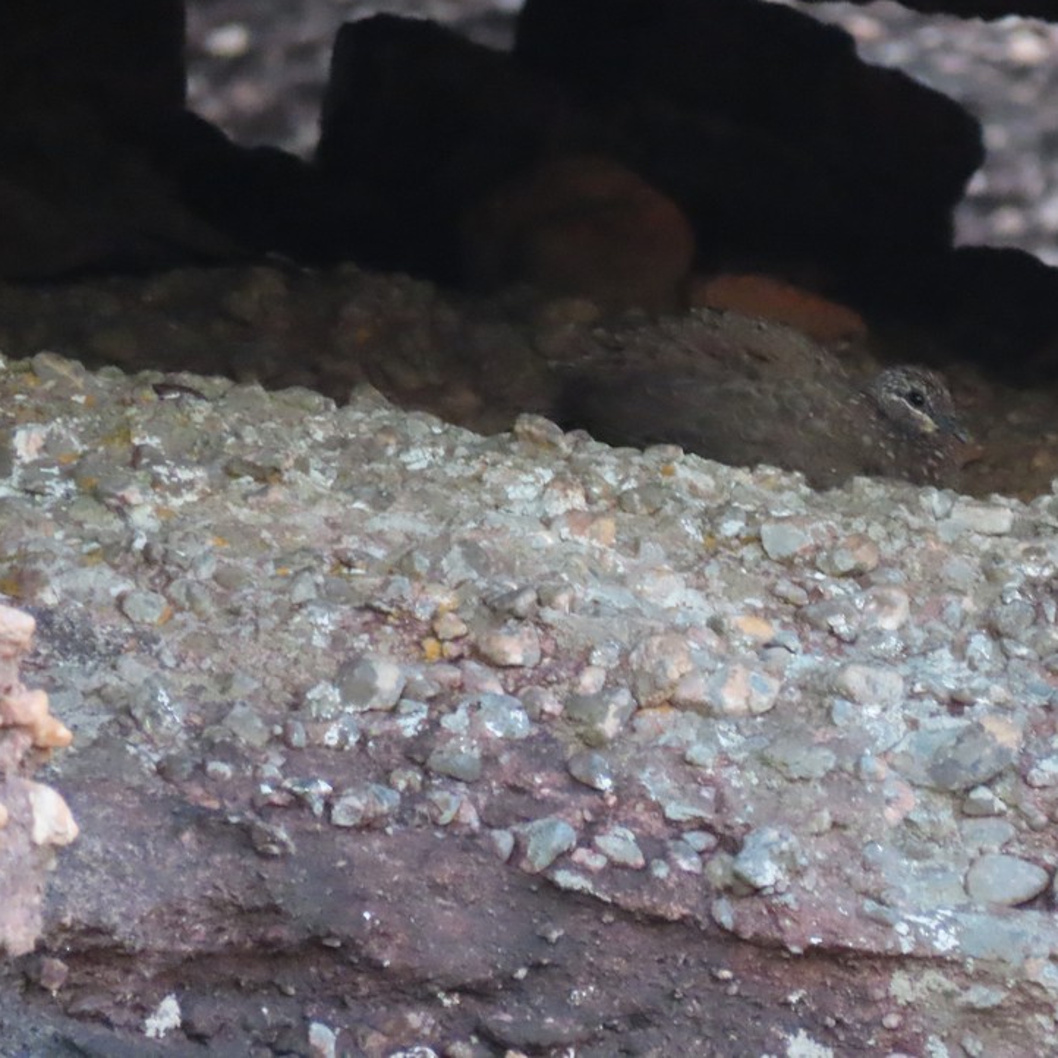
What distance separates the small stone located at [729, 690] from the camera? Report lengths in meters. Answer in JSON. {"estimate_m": 1.118}
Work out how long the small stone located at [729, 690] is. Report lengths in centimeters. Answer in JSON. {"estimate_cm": 4.2}
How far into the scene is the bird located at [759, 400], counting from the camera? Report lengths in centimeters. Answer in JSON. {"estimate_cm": 138.5}
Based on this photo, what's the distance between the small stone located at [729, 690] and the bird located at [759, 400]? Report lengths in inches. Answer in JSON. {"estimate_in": 11.4}
